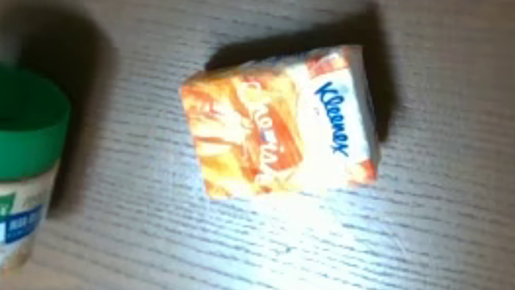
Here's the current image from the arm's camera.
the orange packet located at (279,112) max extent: 0.073 metres
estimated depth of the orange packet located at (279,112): 0.246 metres
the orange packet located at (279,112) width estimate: 0.052 metres
